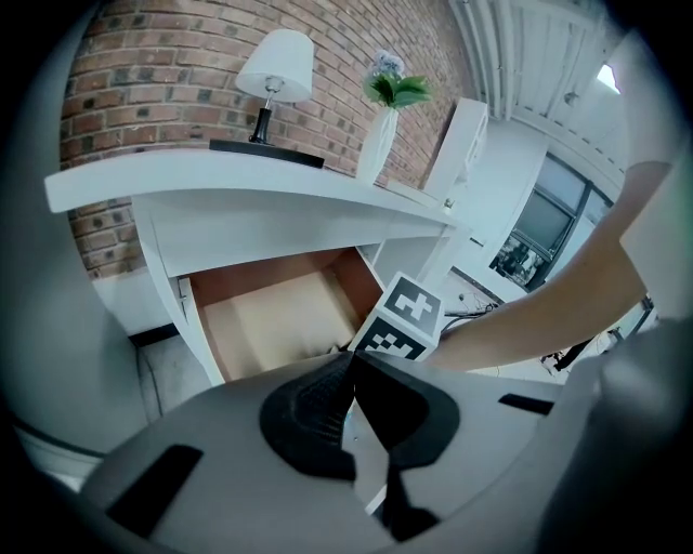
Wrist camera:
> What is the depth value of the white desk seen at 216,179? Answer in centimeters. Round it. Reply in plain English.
About 5 cm.
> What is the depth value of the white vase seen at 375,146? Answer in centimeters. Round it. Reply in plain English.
About 34 cm.
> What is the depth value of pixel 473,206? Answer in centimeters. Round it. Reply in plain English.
About 195 cm.
